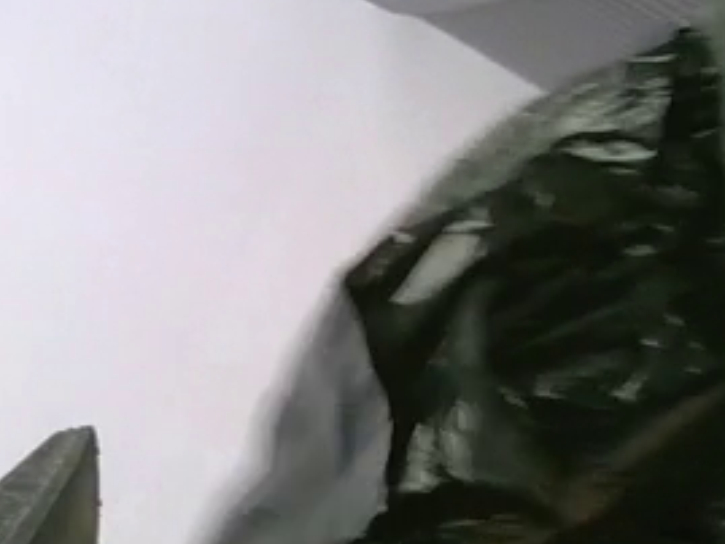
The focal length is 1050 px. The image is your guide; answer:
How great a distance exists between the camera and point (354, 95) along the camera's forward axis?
53.3 centimetres

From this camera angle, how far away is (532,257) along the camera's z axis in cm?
12.9

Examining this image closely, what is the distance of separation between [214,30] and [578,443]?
402 mm

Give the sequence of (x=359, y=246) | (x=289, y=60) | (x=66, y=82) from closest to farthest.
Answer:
(x=66, y=82), (x=289, y=60), (x=359, y=246)

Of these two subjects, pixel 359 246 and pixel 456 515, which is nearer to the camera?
pixel 456 515

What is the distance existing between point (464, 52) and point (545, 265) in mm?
438

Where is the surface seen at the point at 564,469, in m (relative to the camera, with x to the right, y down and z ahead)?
(0.024, 0.024, 0.130)

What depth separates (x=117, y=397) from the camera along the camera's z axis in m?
0.526

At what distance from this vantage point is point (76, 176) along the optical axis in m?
0.488

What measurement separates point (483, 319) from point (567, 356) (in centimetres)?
1.2

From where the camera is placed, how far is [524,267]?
0.129 metres

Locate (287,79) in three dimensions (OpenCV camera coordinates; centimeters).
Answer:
(-3.8, -9.4, 51.7)

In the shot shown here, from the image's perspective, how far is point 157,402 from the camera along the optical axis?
0.536 m

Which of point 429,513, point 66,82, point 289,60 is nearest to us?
point 429,513

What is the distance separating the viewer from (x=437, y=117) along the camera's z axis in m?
0.555

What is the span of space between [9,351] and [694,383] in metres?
0.423

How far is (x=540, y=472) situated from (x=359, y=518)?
2.7cm

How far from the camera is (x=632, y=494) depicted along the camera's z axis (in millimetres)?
133

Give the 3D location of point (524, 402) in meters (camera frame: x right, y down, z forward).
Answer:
(0.019, 0.016, 0.130)

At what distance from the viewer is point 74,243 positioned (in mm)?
496

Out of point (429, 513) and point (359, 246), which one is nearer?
point (429, 513)

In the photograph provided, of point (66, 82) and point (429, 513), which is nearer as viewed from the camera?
point (429, 513)
